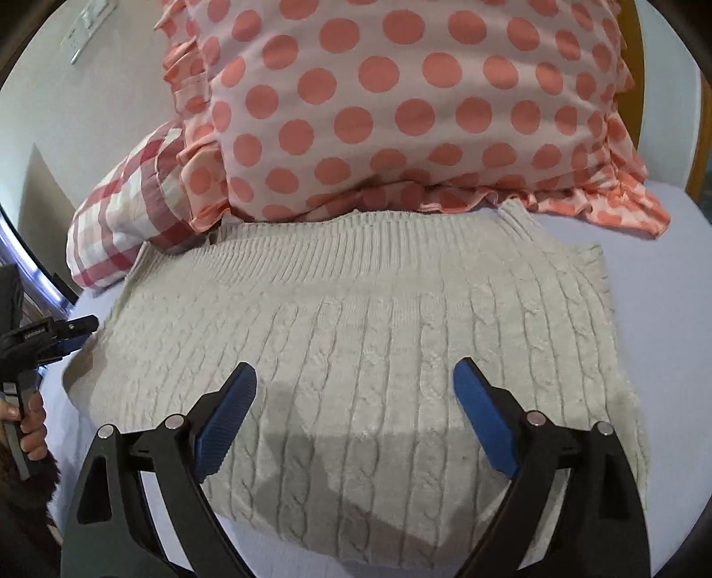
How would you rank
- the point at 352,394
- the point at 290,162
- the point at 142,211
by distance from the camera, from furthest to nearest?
the point at 142,211 → the point at 290,162 → the point at 352,394

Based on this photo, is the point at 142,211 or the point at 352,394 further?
the point at 142,211

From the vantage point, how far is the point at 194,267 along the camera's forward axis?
0.804ft

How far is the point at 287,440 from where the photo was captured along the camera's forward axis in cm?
10.9

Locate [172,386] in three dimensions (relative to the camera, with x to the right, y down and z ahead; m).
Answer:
(-0.117, 0.062, 0.140)

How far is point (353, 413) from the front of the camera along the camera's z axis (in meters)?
0.115

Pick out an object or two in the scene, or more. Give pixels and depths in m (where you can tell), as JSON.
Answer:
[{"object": "pale lilac bed sheet", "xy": [668, 276]}, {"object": "cream cable-knit sweater", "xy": [365, 338]}, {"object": "pink polka-dot pillow", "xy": [401, 102], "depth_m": 0.154}]

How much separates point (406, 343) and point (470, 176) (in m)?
0.148

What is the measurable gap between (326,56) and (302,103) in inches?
1.60

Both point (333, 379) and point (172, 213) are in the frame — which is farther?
point (172, 213)

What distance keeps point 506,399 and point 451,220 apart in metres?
0.160

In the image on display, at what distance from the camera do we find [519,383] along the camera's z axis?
10.3 cm

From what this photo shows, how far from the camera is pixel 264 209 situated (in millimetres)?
235

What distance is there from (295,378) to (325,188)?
5.93 inches

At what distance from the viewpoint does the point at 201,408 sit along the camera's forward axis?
3.03 inches

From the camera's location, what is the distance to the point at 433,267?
0.565ft

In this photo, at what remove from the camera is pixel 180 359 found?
6.19 inches

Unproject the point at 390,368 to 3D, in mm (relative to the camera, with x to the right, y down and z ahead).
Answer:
(17, 38, 127)
